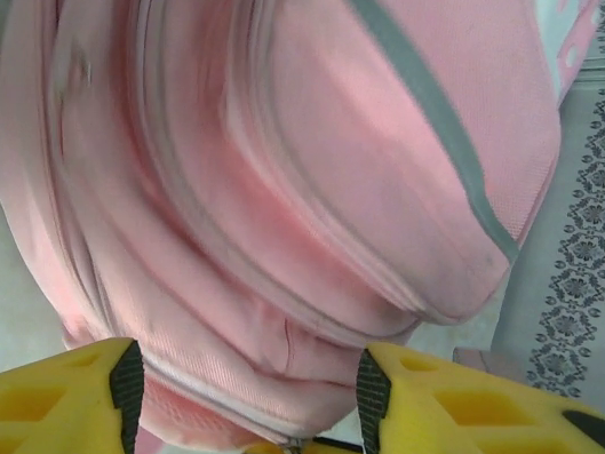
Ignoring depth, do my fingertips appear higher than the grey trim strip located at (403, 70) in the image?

No.

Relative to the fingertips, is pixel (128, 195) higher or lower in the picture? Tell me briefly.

Pixel (128, 195) is higher in the picture.

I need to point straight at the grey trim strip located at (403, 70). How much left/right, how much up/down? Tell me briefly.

I'd say 5.4 cm to the right and 4.3 cm up.

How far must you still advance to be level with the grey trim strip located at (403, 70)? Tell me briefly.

9.4 cm in the pointing direction.

